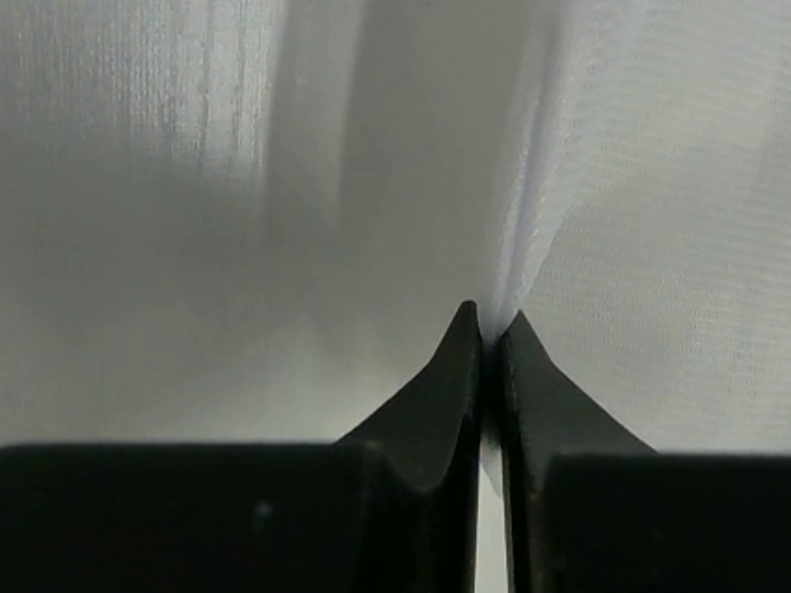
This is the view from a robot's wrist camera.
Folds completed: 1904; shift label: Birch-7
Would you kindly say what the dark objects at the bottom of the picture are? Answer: They are the two black jaws of a gripper.
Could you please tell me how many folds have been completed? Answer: 1904 folds
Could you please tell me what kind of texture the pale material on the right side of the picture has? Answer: Fine, woven or mesh-like lines
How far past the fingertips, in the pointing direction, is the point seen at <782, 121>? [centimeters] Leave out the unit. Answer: 6.1
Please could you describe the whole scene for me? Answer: This is a close-up view from a gripper camera, with two dark, pointed jaws nearly meeting near the lower middle. A fold of pale, thin-looking fabric is pinched between them. More of the whitish-grey material fills the rest of the view, with soft shadows across the left side.
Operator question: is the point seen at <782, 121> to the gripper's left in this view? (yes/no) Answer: No.
